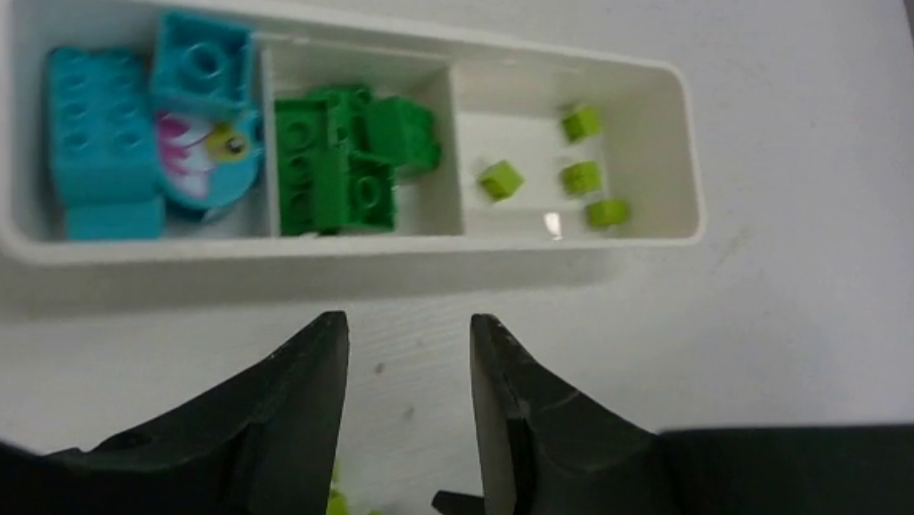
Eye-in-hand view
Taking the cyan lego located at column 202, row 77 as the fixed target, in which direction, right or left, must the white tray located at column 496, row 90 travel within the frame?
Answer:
left
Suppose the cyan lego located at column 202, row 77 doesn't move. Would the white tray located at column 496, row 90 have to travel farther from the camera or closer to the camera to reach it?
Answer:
closer
